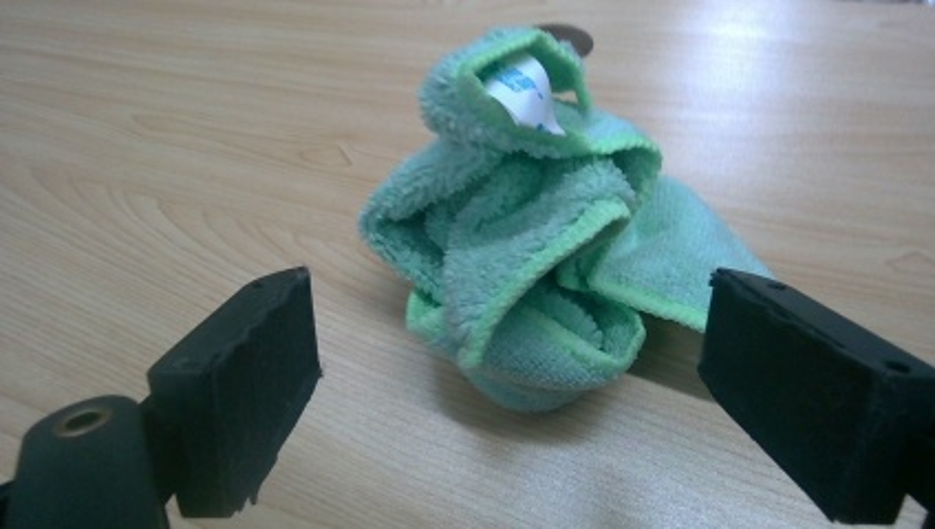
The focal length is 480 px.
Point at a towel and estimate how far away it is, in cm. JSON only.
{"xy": [530, 223], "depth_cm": 12.7}
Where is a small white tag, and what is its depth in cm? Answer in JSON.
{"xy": [517, 84], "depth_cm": 11.3}
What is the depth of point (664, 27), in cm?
29.4
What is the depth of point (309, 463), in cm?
15.6
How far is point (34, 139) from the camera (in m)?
0.284
